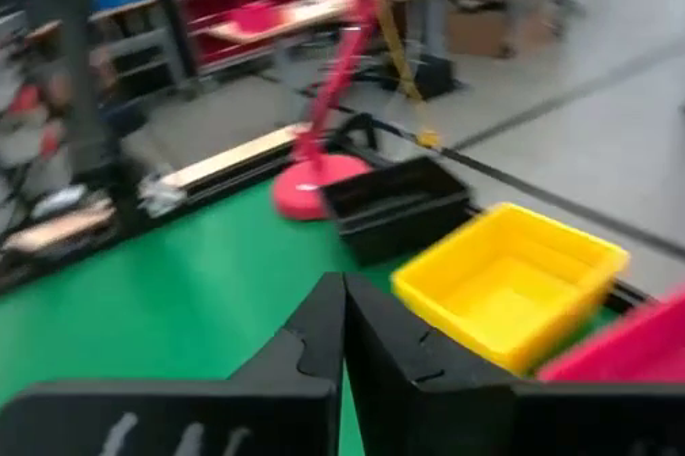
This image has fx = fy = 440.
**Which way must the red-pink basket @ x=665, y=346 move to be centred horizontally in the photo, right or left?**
left

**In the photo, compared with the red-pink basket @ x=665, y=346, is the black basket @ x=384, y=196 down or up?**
up

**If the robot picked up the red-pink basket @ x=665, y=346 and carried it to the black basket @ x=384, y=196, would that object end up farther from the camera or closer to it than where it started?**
farther

